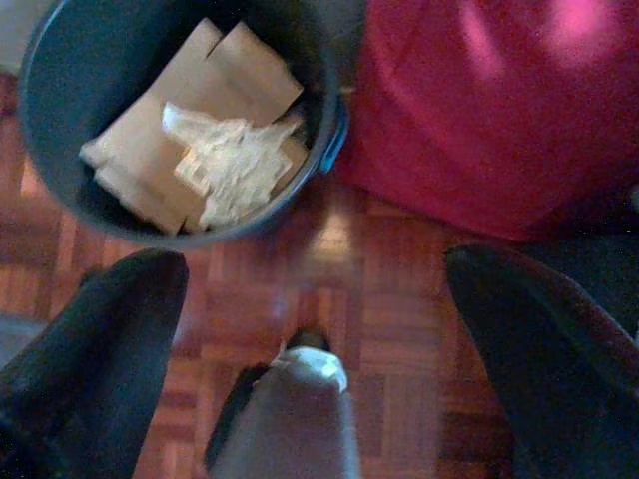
**I want to know how far the round dark bin at (61, 151) is from the camera. Round it.**
approx. 16 inches

**Along the viewing direction, how far away is point (109, 182)? Round it.**
approx. 17 inches

**Is point (39, 375) farther from the camera than the reddish parquet floor at (400, 340), or is it the other way around?**
the reddish parquet floor at (400, 340)

**Is point (399, 229) at less than 50 inches from the camera?**
yes

**distance camera point (362, 289)
Round it.**
approx. 25 inches

